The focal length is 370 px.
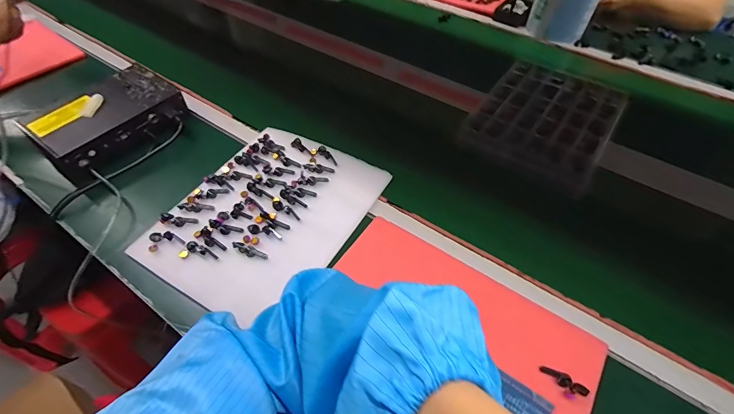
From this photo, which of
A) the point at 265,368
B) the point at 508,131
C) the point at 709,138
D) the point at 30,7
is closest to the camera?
the point at 265,368

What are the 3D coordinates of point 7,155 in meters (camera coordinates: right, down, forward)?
(-0.666, -0.096, 0.684)

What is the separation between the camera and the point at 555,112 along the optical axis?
2.303 ft

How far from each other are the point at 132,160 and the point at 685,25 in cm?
133.1

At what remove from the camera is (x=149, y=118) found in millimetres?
676

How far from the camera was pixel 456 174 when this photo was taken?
70.8 centimetres

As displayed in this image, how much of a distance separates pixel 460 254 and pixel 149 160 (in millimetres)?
558

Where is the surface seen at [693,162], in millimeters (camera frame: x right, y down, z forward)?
(746, -101, 844)

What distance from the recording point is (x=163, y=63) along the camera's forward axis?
0.955 meters

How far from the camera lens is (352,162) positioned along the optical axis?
64.9 cm

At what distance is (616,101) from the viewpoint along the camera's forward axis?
723 millimetres

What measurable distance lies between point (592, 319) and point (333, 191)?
1.351ft

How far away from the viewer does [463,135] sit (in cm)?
68.6

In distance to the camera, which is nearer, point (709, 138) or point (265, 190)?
point (265, 190)

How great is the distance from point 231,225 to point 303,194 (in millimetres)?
121

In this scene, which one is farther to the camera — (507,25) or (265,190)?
(507,25)

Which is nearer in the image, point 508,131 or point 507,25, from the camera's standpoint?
point 508,131

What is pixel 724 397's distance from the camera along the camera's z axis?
0.425 m

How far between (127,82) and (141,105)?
0.286ft

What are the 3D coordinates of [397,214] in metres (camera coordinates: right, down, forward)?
(0.048, 0.012, 0.594)

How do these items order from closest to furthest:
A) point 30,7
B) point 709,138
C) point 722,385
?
1. point 722,385
2. point 709,138
3. point 30,7

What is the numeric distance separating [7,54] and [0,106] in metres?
0.110

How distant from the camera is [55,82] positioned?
82.3cm
